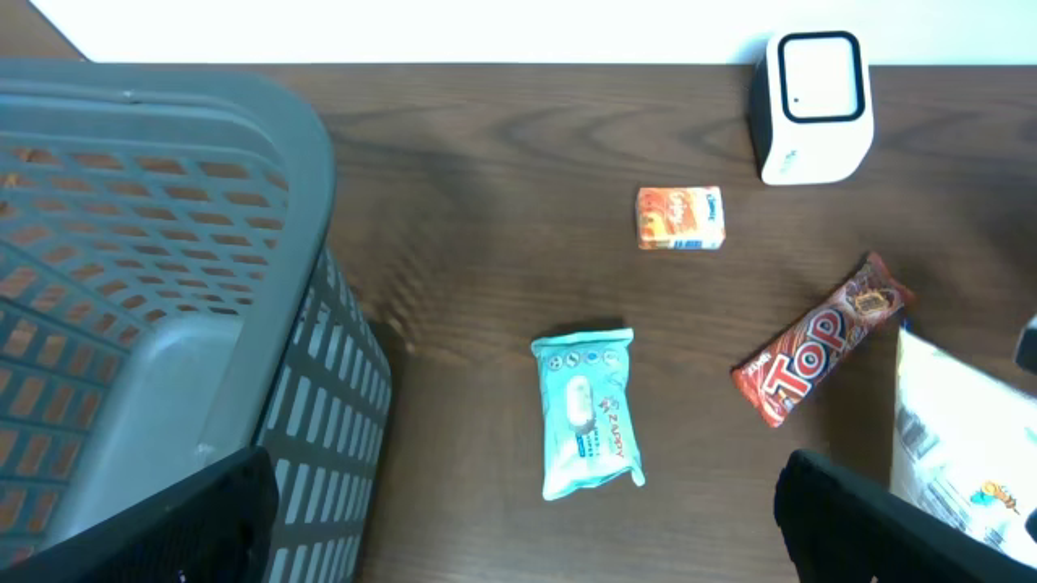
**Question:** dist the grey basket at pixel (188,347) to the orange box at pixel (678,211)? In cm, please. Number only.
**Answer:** 45.2

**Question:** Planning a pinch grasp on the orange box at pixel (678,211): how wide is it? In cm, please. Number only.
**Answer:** 7.6

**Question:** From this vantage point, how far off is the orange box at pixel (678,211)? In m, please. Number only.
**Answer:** 0.476

